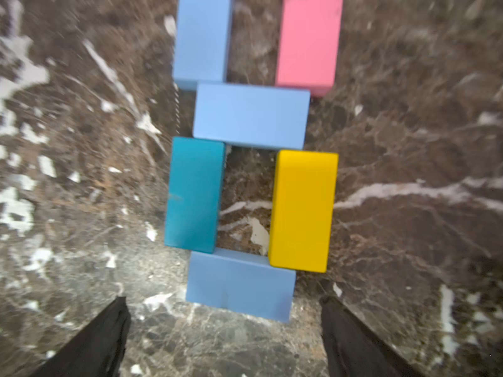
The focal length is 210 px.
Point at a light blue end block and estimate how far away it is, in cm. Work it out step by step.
Position in the image: (239, 287)
Endpoints: (188, 270), (293, 293)
Size in pixels = sqrt((293 - 188)^2 + (293 - 270)^2) = 107 px
Real size: about 6.1 cm
Depth = focal length * real size / size in pixels = 210 * 6.1 / 107 = 12.0 cm
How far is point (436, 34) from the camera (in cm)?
11.6
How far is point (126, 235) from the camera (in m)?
0.14
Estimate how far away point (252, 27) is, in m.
0.13
